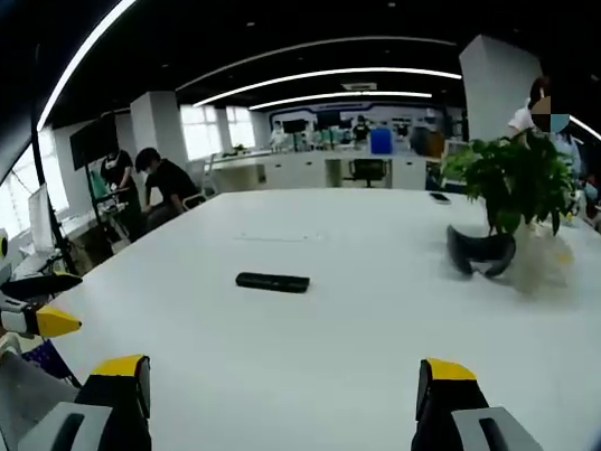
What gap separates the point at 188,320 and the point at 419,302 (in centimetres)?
41.1

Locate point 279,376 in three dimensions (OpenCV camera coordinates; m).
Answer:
(-0.024, 0.193, 0.258)

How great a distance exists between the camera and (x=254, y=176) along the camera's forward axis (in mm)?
3081

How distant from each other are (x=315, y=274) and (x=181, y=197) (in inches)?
75.87

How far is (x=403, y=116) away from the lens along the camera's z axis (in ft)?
15.443

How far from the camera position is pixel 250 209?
94.4cm

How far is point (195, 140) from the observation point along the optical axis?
417.2 cm

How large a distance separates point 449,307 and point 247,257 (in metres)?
0.457

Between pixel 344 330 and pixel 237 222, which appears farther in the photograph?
pixel 237 222

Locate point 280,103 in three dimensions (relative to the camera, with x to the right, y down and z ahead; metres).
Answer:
(-0.431, -2.954, 5.143)

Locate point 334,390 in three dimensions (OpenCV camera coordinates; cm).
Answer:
(4.5, 19.6, 23.3)

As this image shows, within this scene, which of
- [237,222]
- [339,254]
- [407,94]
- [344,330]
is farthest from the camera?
[407,94]

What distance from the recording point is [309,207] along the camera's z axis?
88.5 cm

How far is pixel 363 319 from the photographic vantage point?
1.123ft

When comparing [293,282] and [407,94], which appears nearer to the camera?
[293,282]

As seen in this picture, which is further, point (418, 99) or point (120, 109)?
point (418, 99)

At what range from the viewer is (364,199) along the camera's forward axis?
36.28 inches

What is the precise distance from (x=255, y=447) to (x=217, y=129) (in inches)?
214.43

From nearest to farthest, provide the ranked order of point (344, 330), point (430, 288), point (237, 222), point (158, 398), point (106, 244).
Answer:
point (158, 398) → point (344, 330) → point (430, 288) → point (237, 222) → point (106, 244)

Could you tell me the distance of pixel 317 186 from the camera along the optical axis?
2.678 m

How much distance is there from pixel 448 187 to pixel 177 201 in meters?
2.719

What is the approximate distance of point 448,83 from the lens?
3620 millimetres

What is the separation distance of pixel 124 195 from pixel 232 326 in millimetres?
2318
